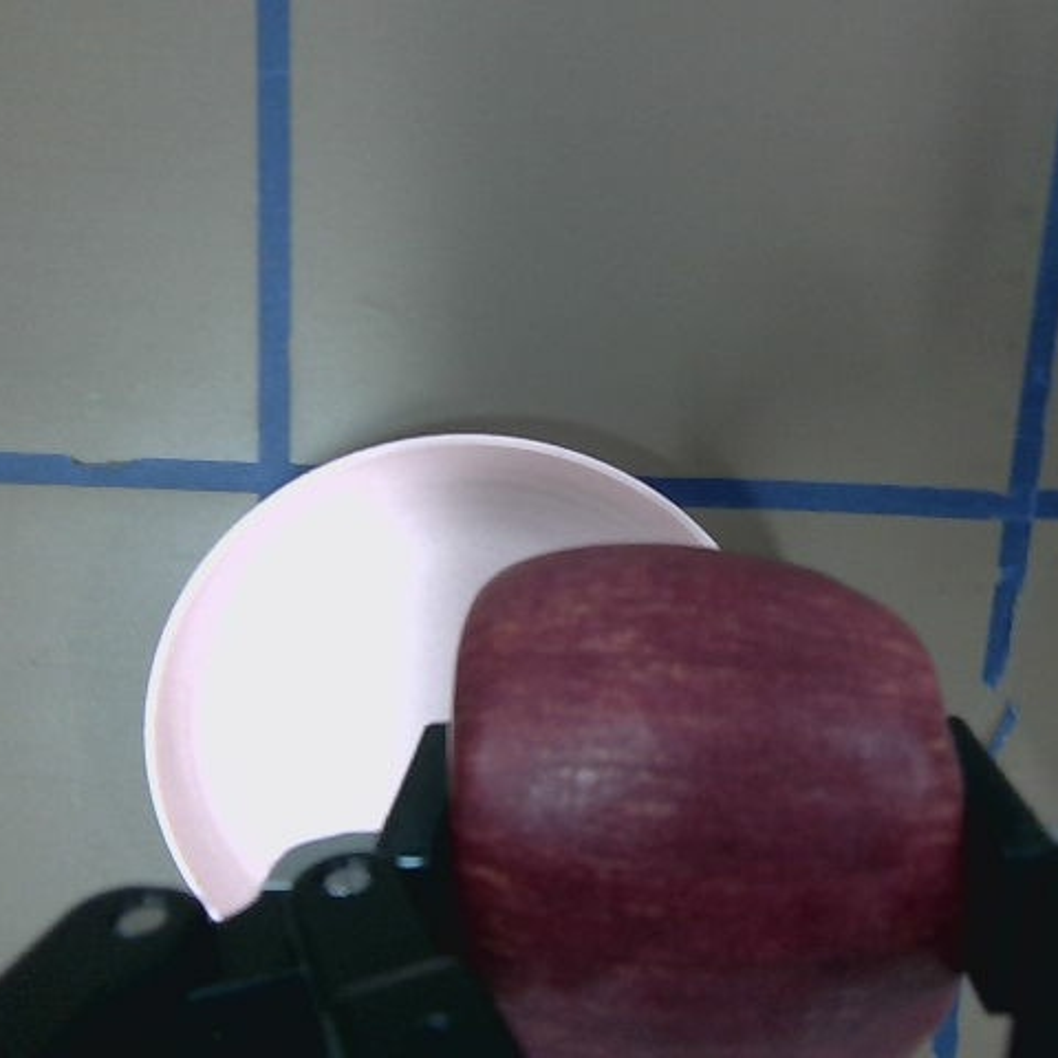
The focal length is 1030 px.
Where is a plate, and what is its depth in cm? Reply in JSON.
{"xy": [307, 644], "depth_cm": 33.1}
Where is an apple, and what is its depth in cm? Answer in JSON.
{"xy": [710, 781], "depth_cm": 11.4}
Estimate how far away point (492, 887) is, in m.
0.115
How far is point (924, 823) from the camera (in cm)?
12.1
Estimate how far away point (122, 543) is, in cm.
32.8
